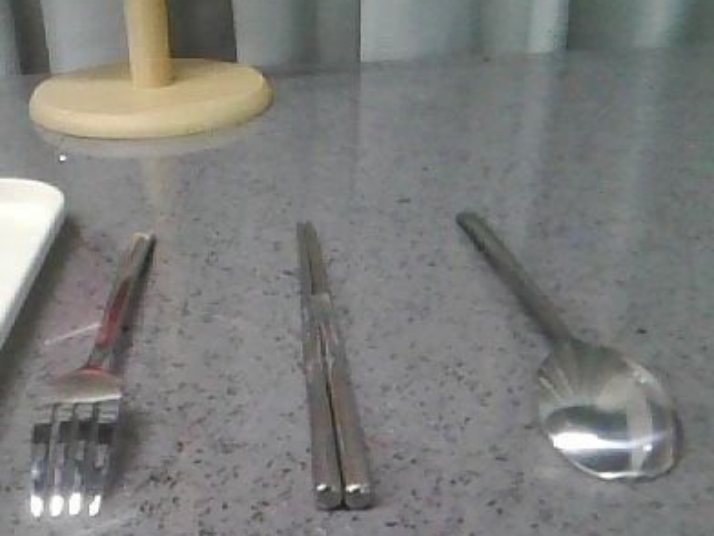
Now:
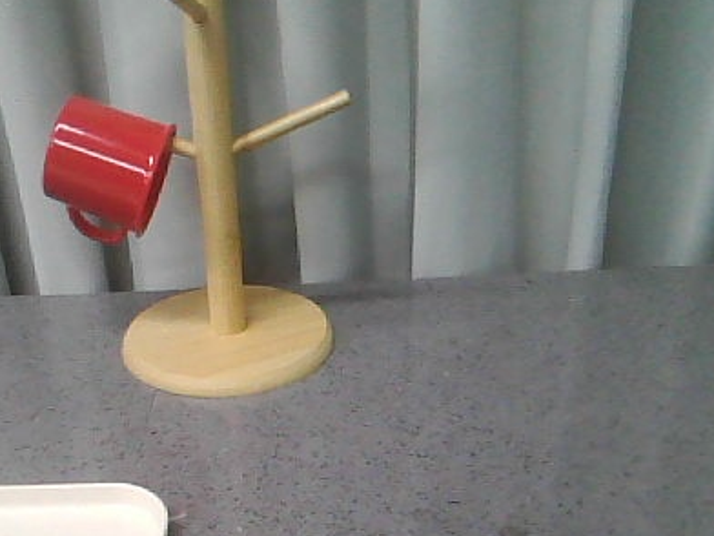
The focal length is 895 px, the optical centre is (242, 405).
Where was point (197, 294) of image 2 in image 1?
[120, 64]
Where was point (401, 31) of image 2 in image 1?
out of view
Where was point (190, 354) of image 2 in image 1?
[106, 101]
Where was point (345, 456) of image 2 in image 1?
[279, 174]
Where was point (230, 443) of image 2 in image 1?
[147, 168]
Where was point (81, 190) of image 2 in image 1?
out of view
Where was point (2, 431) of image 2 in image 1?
out of view
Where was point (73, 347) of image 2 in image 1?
out of view
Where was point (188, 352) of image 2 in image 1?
[104, 100]
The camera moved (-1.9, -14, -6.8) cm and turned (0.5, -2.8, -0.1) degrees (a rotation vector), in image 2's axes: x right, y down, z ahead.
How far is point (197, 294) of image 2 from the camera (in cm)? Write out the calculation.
Match in image 1: (120, 64)
Lens distortion: small
Corrected for the turn = (120, 64) rotated by (-0.5, 2.8, 0.1) degrees = (165, 75)
Shift in y = 75 − 294 = -219 px
Pixels from centre = 75 − 405 = -330 px
Depth = (focal length × move down − pixels from centre × move ahead) / shift = (895 × (-14) − (-330) × (-6.8)) / (-219) = (-12530 − 2244) / (-219) = -14774 / (-219) = 67.5 cm
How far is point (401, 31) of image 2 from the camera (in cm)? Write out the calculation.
Match in image 1: out of view, so can't triangulate
Depth by eye ≈ 63.1 cm
